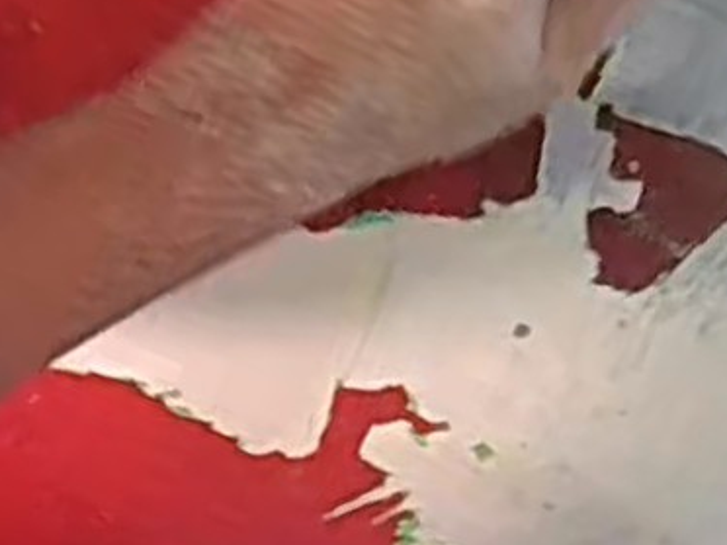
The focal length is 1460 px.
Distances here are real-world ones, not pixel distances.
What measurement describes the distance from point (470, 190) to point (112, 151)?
157 mm

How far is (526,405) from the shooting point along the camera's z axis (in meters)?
0.579

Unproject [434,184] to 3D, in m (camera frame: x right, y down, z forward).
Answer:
(0.024, -0.029, 0.483)

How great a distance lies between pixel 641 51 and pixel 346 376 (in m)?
0.169

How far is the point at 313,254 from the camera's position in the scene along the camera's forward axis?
0.497 meters

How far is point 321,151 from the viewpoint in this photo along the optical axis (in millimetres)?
379

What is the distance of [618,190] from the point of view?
50.3cm

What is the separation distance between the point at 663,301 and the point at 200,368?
17.1 centimetres

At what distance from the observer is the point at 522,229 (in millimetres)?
507

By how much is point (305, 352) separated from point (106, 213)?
0.178m

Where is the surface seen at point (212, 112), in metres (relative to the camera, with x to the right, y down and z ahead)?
(-0.035, -0.038, 0.368)

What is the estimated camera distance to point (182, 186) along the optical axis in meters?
0.371

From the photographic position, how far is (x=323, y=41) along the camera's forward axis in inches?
14.52

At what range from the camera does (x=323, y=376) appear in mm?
547

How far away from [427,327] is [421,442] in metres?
0.063

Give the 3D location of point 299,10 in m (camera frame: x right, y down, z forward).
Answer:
(-0.014, -0.063, 0.369)

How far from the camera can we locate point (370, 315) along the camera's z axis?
527 millimetres

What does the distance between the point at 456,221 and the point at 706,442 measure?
0.186m
